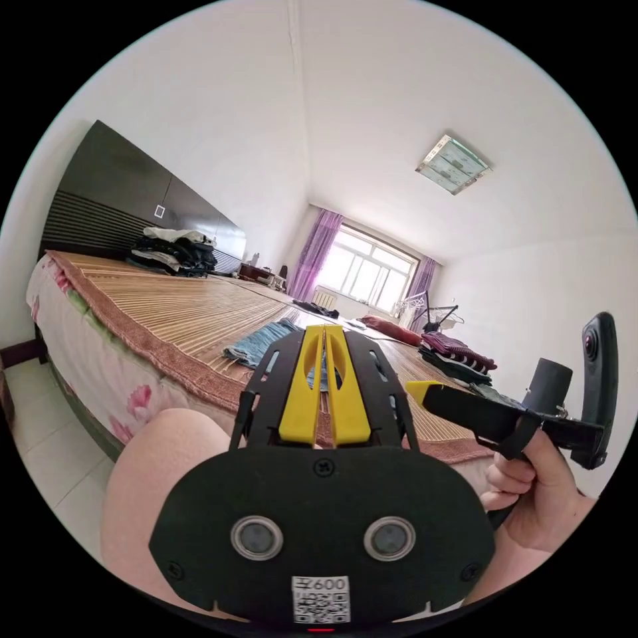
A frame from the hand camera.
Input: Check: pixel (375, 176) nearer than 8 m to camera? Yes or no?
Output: Yes.
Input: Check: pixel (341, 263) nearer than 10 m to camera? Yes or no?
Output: Yes.
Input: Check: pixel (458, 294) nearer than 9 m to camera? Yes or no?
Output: Yes.
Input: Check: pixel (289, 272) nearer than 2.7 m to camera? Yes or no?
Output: No.
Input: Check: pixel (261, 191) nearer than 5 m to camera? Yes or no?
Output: Yes.
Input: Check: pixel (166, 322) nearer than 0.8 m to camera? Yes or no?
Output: Yes.
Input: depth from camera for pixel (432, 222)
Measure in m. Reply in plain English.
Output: Pixel (432, 222) appears at a camera distance of 3.79 m.
